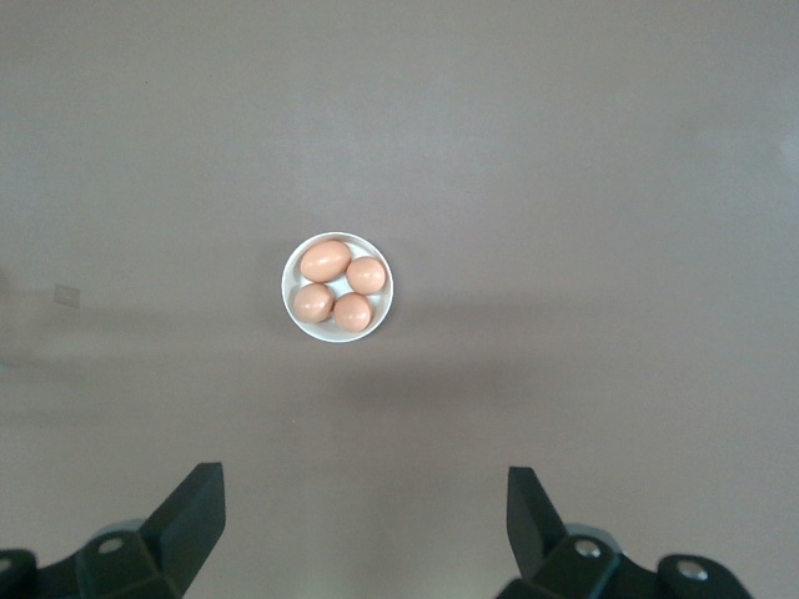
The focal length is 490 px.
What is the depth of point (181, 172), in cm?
53.9
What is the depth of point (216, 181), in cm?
54.1
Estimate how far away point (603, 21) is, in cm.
51.3
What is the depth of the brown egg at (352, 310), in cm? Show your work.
Real span ≈ 4.0 cm
Edge pixels: (352, 293), (352, 331)
Apparent span = 331 − 293 = 38 px
Distance from the camera = focal length × real span / apparent span = 490 × 4.0 / 38 = 51.6 cm
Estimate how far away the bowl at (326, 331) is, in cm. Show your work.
Real span ≈ 12.0 cm
Edge pixels: (337, 232), (337, 342)
Apparent span = 342 − 232 = 110 px
Distance from the camera = focal length × real span / apparent span = 490 × 12.0 / 110 = 53.5 cm
